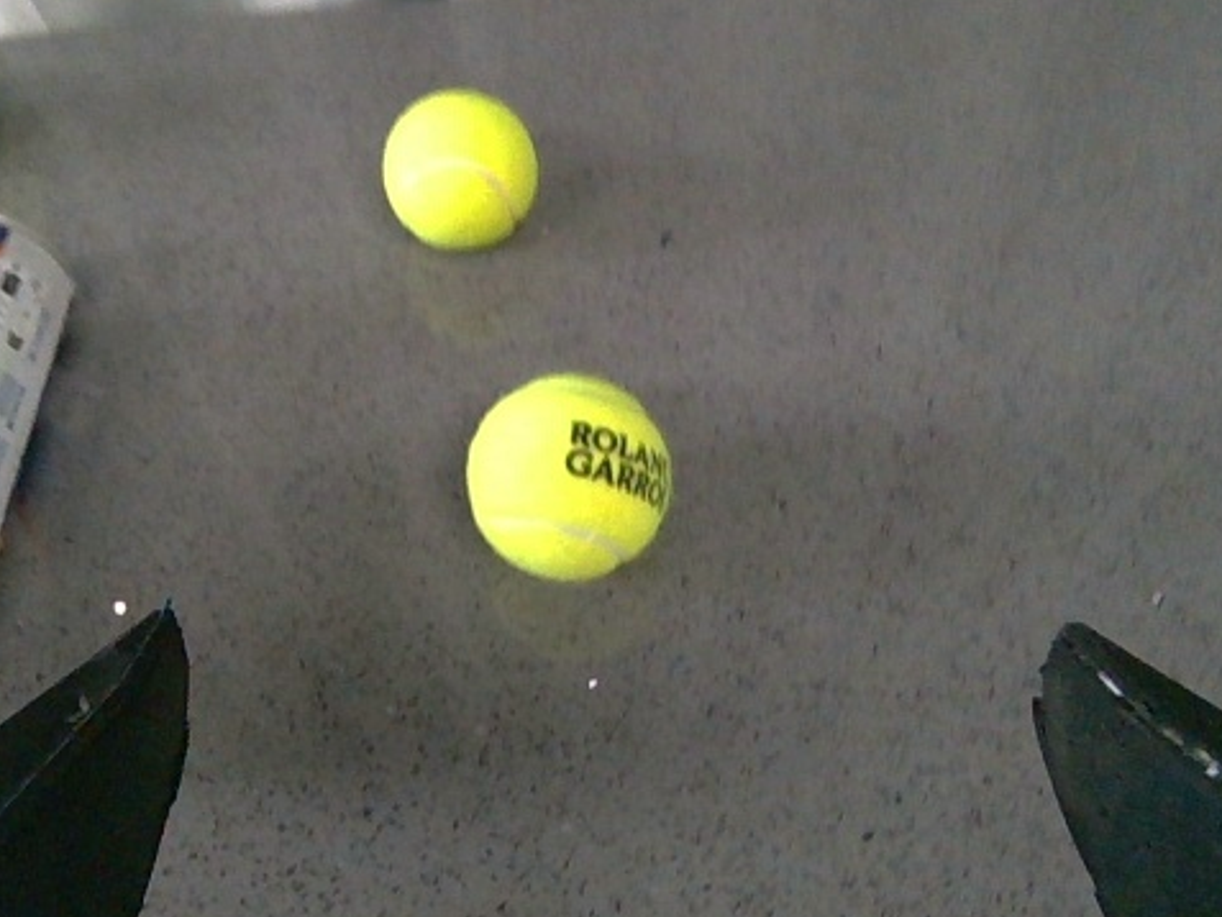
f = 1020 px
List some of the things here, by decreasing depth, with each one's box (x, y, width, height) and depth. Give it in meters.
1. yellow tennis ball: [382, 90, 156, 161]; 0.422 m
2. yellow tennis ball: [466, 374, 205, 207]; 0.319 m

